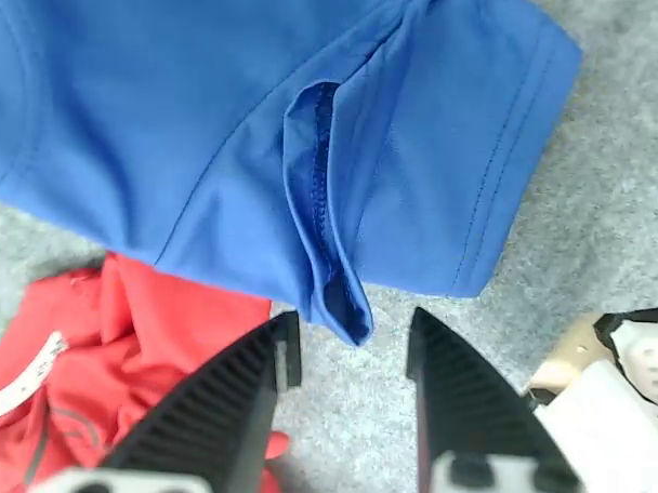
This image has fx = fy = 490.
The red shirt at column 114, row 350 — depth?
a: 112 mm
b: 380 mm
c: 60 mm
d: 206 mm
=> d: 206 mm
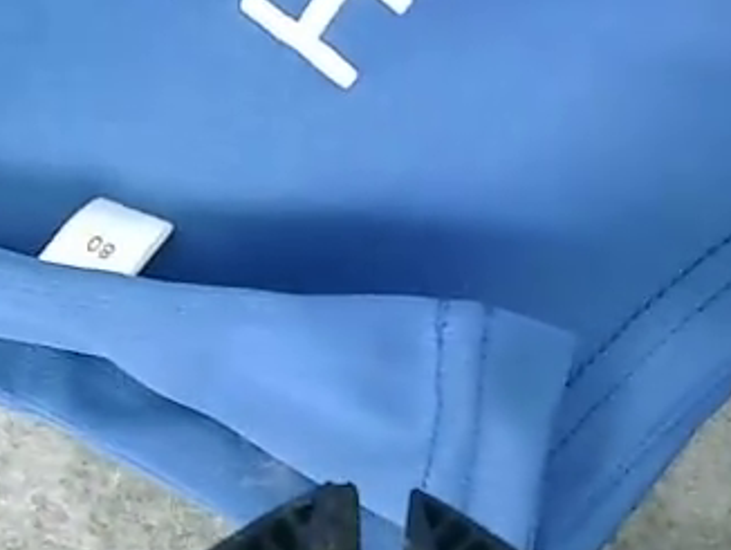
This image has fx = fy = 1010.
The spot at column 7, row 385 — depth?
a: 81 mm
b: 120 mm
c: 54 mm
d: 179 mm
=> d: 179 mm
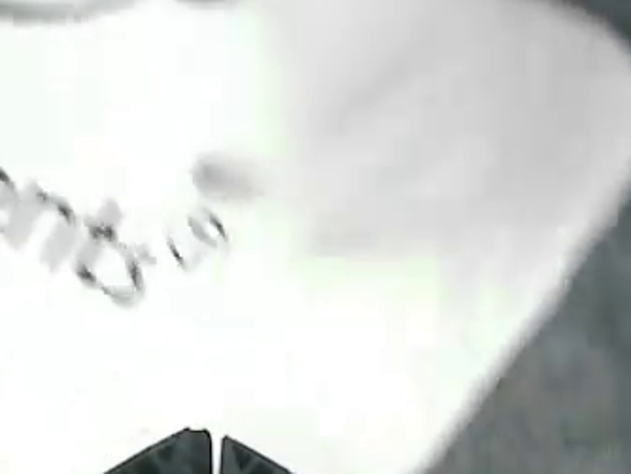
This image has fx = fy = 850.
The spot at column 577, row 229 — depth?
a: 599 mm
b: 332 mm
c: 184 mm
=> c: 184 mm
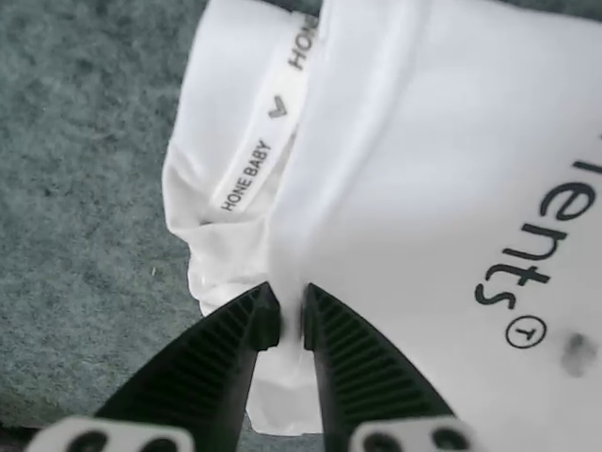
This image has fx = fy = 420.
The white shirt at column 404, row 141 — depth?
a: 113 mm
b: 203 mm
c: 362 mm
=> a: 113 mm
